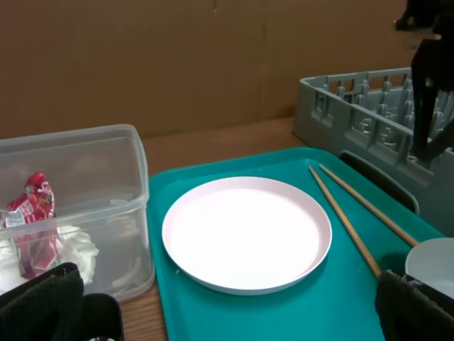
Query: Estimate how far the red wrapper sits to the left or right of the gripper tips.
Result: left by 21.6 cm
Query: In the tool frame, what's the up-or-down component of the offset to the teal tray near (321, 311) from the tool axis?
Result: down by 16.0 cm
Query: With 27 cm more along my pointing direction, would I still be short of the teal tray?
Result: no
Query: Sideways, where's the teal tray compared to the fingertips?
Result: right by 8.1 cm
